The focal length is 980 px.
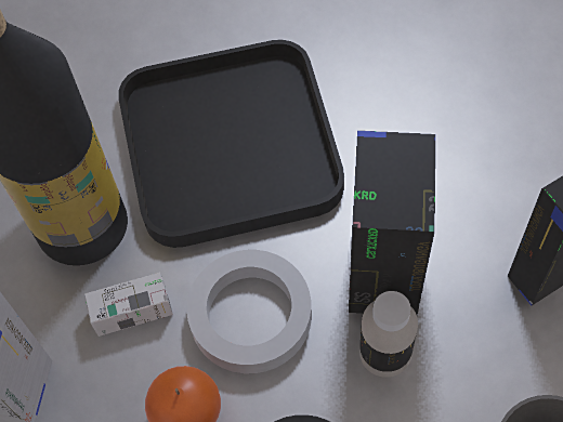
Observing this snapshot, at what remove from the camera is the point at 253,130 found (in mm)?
984

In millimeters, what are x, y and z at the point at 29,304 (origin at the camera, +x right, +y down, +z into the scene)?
(-231, 86, 909)

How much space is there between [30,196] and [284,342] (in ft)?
0.809

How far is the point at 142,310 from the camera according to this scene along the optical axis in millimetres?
869

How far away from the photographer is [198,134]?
985mm

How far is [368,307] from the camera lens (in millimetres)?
810

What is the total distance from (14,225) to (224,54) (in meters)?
0.269

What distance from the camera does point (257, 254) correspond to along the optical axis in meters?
0.896

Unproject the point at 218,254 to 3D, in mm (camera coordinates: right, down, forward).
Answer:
(-59, 41, 924)

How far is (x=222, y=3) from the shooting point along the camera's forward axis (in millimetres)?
1066

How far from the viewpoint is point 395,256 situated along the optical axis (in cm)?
77.9

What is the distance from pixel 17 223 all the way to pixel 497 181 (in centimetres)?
46.5

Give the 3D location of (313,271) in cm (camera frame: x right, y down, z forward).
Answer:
(3.0, 5.6, 91.2)

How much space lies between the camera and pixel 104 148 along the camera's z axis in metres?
0.985

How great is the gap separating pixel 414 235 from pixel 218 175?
0.911ft

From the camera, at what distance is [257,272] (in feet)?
2.951
